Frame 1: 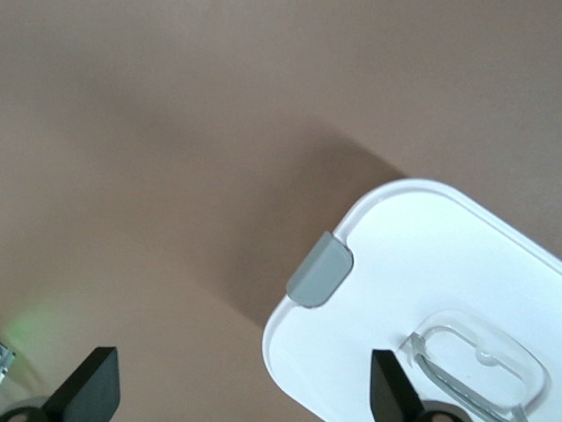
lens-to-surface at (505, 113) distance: 46 cm
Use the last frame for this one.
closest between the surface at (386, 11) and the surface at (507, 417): the surface at (507, 417)
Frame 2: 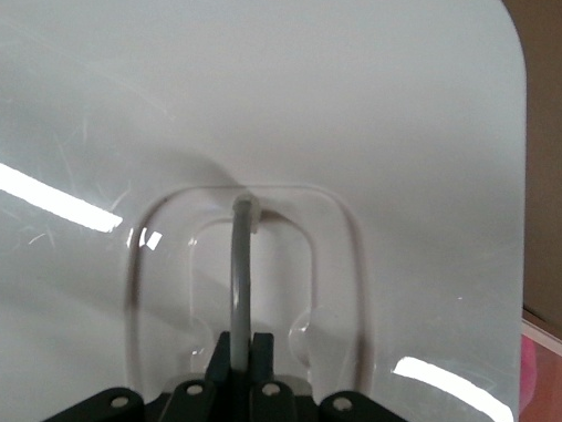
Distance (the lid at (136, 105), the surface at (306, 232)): 8 cm
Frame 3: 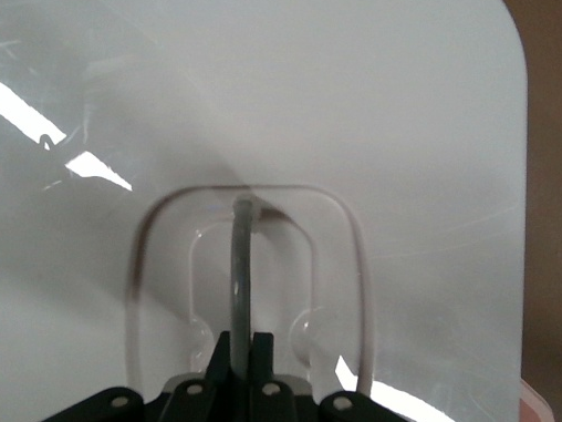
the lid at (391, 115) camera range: 17 cm
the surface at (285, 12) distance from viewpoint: 16 cm
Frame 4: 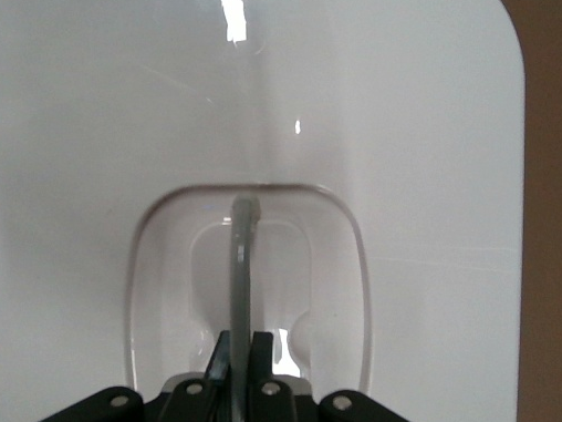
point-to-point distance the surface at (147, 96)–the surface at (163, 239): 5 cm
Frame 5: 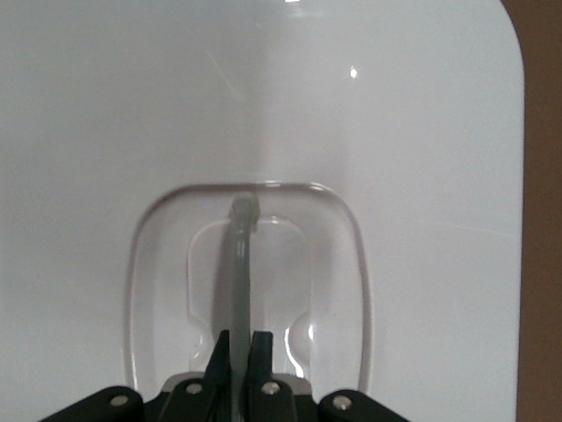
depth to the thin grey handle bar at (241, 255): 17 cm
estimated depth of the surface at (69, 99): 17 cm
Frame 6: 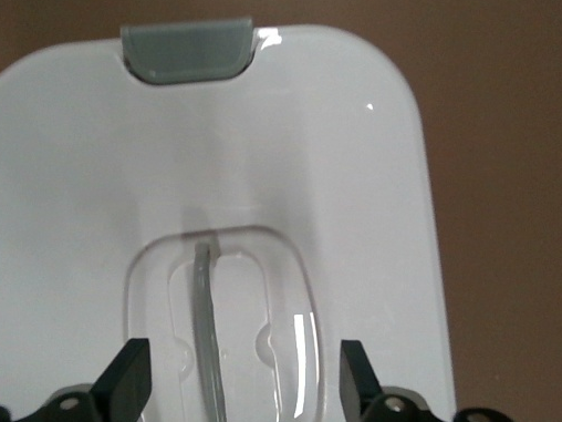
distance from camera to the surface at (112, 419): 12 cm
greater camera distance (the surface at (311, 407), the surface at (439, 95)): the surface at (439, 95)
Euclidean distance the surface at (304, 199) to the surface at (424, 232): 7 cm
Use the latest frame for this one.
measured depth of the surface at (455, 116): 39 cm
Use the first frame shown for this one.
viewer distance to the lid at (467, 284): 35 cm
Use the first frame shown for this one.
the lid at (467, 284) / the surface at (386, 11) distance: 29 cm
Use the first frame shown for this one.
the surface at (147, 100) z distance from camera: 51 cm
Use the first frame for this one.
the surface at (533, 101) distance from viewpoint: 46 cm
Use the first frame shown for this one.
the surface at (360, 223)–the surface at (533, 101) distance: 26 cm
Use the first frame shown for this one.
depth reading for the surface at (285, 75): 48 cm
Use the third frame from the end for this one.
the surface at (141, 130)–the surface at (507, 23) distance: 15 cm
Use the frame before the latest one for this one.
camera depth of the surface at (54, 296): 17 cm
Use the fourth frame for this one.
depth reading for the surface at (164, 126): 16 cm
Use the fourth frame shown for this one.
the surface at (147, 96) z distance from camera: 16 cm
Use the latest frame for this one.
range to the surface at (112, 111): 21 cm
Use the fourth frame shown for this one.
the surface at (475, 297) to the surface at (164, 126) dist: 14 cm
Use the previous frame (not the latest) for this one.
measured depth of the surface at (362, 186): 18 cm
